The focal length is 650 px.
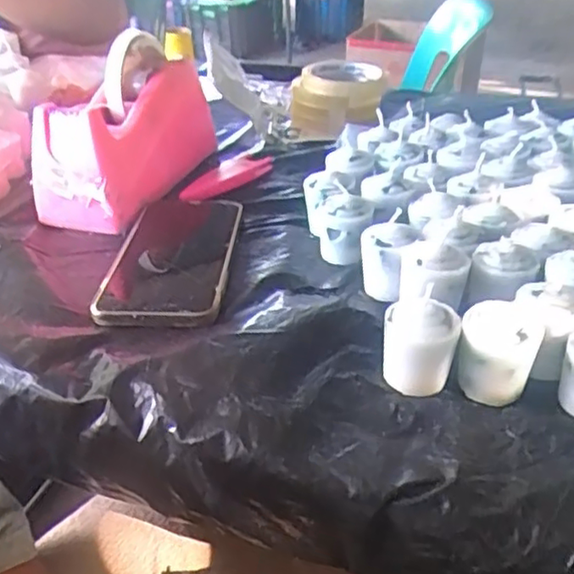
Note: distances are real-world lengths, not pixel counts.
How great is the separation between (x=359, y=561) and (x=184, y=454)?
0.10 meters

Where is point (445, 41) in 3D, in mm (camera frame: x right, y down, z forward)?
(281, -434, 1156)

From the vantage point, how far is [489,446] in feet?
0.99

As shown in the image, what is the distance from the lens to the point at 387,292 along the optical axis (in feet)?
1.28

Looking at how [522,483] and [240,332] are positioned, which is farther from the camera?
[240,332]

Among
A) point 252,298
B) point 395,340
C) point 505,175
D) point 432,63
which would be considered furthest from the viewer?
point 432,63

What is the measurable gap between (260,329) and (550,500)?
170mm

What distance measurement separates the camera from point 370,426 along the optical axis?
0.32 metres

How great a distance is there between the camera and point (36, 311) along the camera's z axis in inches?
15.81

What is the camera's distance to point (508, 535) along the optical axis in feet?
0.88

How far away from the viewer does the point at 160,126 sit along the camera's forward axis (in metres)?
0.54

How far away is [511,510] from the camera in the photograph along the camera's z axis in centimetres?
27.3

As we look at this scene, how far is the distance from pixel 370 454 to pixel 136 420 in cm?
11.7

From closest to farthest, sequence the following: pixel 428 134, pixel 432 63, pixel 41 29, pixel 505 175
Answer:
pixel 505 175, pixel 428 134, pixel 41 29, pixel 432 63

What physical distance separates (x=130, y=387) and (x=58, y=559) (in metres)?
0.13

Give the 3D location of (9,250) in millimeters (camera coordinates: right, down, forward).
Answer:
(-196, -26, 457)

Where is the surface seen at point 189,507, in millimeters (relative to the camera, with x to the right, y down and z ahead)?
(-49, 111, 322)

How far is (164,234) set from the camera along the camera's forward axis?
560 millimetres

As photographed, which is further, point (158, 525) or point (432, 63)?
point (432, 63)

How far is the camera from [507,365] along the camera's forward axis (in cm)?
30.9

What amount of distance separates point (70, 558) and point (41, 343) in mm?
128

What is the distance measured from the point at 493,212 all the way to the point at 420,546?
220 millimetres

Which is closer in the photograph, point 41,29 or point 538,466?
point 538,466
